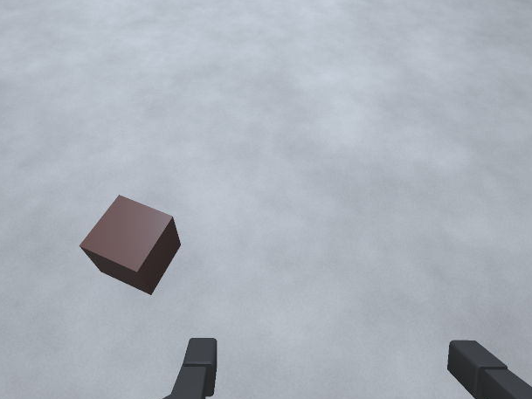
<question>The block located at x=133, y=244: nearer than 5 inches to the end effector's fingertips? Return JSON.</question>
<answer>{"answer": true}</answer>
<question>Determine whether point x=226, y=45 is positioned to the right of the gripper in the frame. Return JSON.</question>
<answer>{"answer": false}</answer>
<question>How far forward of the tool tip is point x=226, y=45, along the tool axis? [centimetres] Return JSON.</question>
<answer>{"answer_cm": 20.1}</answer>
